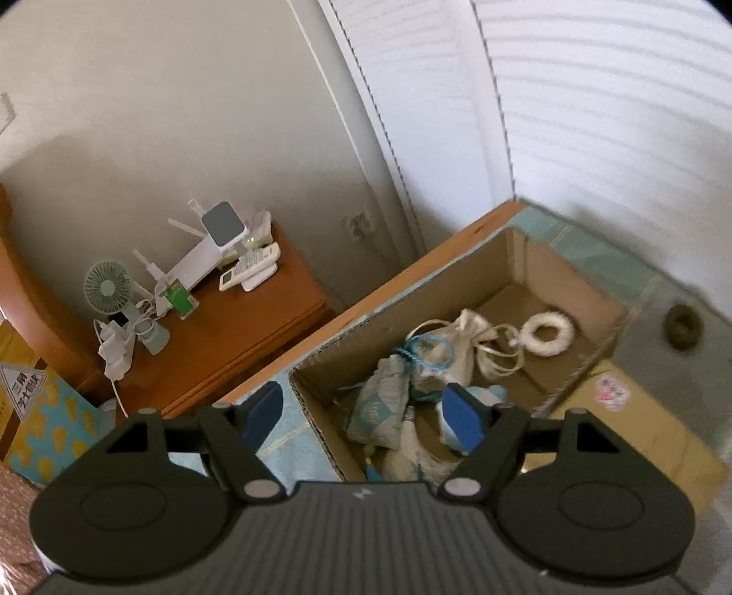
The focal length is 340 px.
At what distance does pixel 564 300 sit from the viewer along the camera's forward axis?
25.0cm

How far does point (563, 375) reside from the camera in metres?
0.229

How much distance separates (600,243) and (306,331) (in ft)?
1.352

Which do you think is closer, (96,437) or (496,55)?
(496,55)

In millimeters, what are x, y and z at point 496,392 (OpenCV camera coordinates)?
(94, 59, 220)

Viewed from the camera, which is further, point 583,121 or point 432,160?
point 432,160

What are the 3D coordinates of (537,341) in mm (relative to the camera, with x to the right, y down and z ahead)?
(140, 27, 246)

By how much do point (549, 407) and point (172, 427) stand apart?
189mm

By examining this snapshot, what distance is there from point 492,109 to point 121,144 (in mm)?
721

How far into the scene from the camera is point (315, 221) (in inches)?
34.16

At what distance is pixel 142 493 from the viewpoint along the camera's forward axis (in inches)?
1.97

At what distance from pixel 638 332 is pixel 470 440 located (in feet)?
0.779

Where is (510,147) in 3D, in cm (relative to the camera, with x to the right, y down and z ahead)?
(19.4, -20.9, 37.9)

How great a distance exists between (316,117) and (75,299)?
0.753 m

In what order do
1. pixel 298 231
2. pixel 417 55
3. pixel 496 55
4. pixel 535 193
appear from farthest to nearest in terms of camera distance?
pixel 298 231, pixel 417 55, pixel 535 193, pixel 496 55

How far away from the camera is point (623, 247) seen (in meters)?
0.299

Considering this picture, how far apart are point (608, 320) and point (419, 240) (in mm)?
780

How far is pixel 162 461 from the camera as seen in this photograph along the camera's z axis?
6.1 cm

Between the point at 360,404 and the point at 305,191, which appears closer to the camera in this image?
the point at 360,404

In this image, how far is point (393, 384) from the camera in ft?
0.840

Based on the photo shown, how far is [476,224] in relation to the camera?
396mm

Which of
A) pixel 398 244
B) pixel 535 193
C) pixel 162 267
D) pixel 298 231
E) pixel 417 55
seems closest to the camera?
pixel 535 193

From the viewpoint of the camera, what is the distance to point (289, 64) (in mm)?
617
